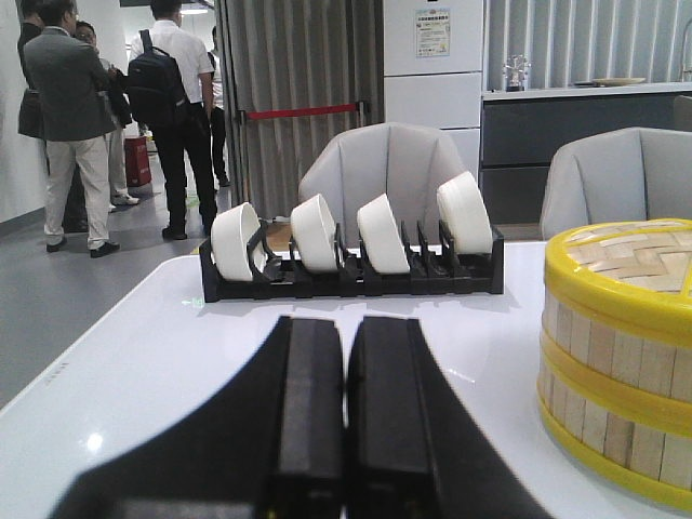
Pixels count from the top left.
(1) Depth of the surface at <648, 442> from the viewer?
Solution: 350 mm.
(2) Report the depth value at the surface at <575, 204>.
Solution: 1036 mm.
(3) Find the depth of the surface at <396, 169>.
Solution: 1593 mm.
(4) Give me the difference in range between the surface at <600, 176> and the surface at <504, 473>, the first being farther.
Solution: 1003 mm.
(5) How far is the surface at <30, 470> from where the picture was taken?
Solution: 413 mm.
(6) Is distance camera to the surface at <173, 366> smaller than 1100 mm? Reply YES or NO.
Solution: YES.
